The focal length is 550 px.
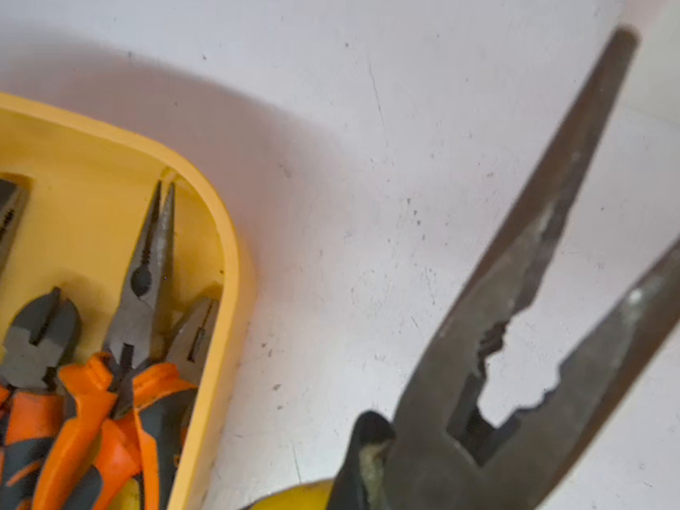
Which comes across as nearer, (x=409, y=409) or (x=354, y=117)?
(x=409, y=409)

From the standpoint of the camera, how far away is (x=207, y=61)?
30.2 centimetres

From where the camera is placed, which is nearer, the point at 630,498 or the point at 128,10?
the point at 630,498

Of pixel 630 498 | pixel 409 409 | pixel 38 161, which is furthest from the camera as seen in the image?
pixel 38 161

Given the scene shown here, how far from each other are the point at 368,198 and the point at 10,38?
0.187 metres

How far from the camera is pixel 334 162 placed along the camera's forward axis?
0.286 meters

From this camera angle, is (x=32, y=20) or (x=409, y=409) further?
(x=32, y=20)

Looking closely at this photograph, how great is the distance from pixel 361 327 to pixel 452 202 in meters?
0.074

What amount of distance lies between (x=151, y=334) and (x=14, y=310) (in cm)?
8.8

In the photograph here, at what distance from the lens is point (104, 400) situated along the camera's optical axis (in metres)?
0.254

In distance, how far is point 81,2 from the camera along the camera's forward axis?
0.314 meters

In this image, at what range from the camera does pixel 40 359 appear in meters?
0.272

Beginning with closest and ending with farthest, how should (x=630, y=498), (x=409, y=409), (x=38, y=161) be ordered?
(x=409, y=409) < (x=630, y=498) < (x=38, y=161)

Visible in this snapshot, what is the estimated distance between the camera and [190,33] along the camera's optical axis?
304 mm

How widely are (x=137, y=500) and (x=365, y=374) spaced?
0.114m

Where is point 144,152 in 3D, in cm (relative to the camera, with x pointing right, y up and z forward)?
(-7.0, 3.5, 23.4)

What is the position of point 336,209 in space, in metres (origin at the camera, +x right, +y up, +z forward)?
(0.001, 0.020, 0.283)

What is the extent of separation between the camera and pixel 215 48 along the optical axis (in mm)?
302

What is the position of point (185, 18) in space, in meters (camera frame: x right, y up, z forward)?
(-0.071, 0.107, 0.306)

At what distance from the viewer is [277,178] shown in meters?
0.289

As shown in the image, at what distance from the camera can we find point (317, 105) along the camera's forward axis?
0.291 meters

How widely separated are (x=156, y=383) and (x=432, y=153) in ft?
0.526

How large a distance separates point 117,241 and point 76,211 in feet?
0.077
